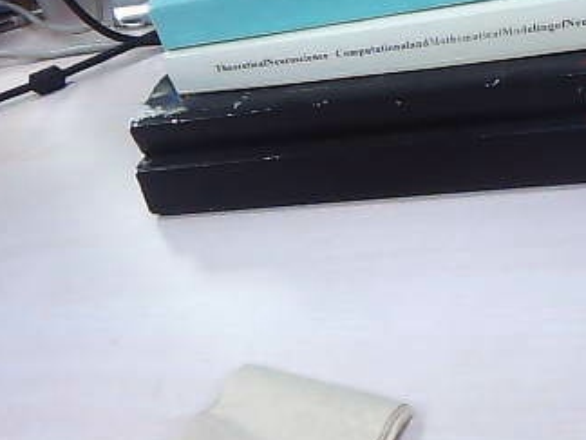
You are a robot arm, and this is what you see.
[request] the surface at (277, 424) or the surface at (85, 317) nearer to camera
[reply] the surface at (277, 424)
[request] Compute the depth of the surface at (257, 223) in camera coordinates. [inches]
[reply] 15.9 inches
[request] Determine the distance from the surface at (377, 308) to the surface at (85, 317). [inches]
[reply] 5.4 inches
